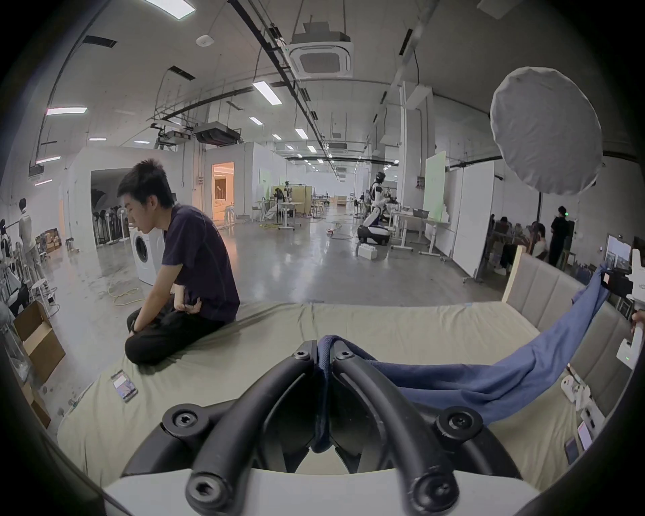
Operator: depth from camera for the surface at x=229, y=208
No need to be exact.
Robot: The depth is 555 cm.
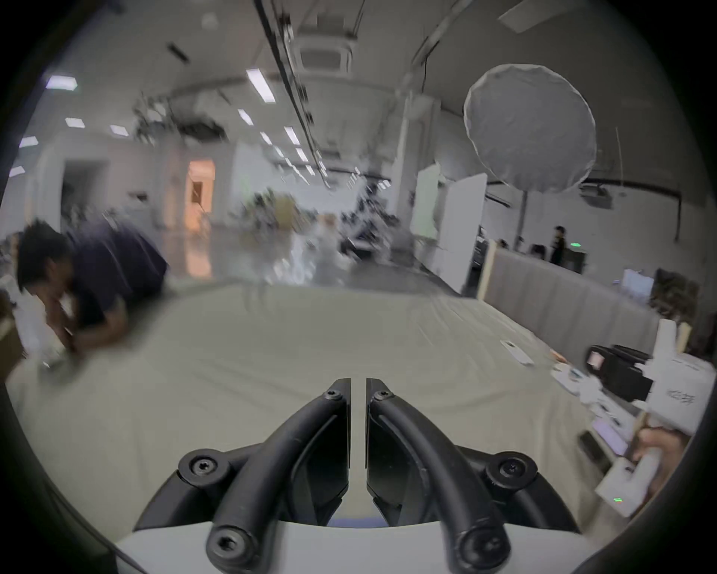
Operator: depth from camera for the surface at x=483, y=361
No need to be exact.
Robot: The depth is 58 cm.
